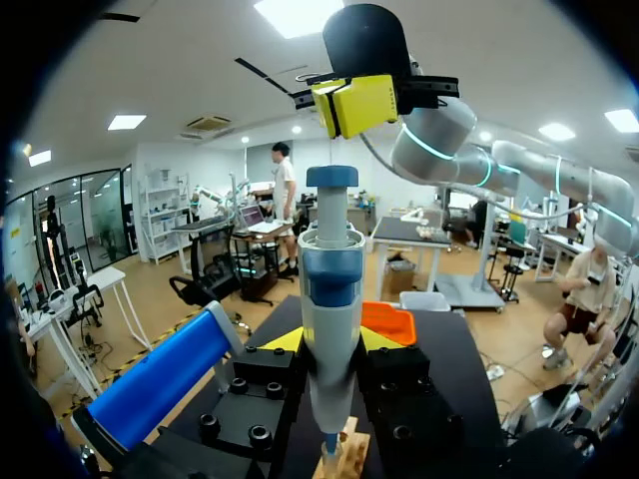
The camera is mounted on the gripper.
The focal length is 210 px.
<question>Need to know if the spot at (474, 221) is further from the camera than the spot at (184, 122). Write 1 for yes and 0 for no.</question>
<answer>1</answer>
<question>Need to know if the spot at (250, 209) is further from the camera than the spot at (396, 192). Write 1 for yes and 0 for no.</question>
<answer>0</answer>
<question>Need to know if the spot at (468, 283) is further from the camera than the spot at (389, 178). Write 1 for yes and 0 for no.</question>
<answer>0</answer>
<question>How far is the spot at (474, 221) away from the spot at (396, 192)? Round it. Tell me briefly.</question>
<answer>The distance is about 2.0 meters.</answer>
<question>If you stretched a string from the spot at (250, 209) straight to the spot at (293, 291), how long would it be? Round it. Tell me briefly.</question>
<answer>I get 1.1 meters.</answer>
<question>Is it more than 1 meter from the camera to the spot at (293, 291)? Write 1 for yes and 0 for no.</question>
<answer>1</answer>
